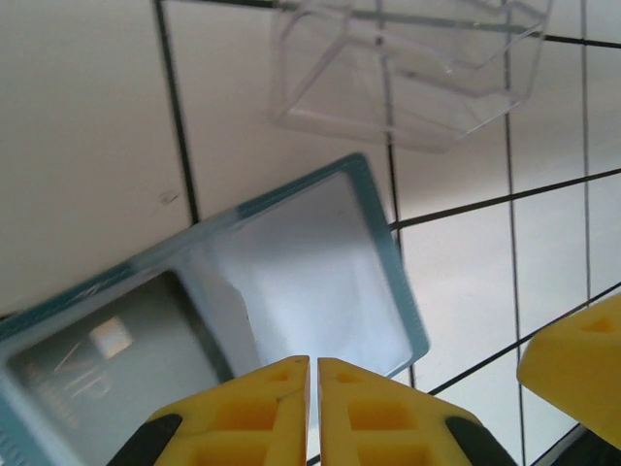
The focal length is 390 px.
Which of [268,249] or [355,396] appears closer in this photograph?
[355,396]

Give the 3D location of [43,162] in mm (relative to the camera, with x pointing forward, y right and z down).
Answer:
(118, -82, -23)

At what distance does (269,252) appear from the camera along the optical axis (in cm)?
15.9

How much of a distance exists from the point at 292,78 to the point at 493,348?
0.206 meters

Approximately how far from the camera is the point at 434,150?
205 mm

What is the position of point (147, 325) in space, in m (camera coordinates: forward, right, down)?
(0.135, -0.057, 0.032)

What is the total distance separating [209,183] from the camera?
0.475 feet

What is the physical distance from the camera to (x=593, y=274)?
1.018ft

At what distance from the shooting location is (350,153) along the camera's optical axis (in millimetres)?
177

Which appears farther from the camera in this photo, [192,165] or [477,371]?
[477,371]

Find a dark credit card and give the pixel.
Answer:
[106, 358]

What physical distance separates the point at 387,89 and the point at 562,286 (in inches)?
8.40

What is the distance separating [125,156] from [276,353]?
0.095 m

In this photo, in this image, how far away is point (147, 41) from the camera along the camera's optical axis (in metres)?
0.131

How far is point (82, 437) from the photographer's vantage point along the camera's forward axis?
0.128 m

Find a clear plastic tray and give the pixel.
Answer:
(408, 68)

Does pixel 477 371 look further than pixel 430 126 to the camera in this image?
Yes

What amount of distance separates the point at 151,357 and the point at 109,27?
0.113 metres

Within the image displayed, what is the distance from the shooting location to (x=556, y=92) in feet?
0.867
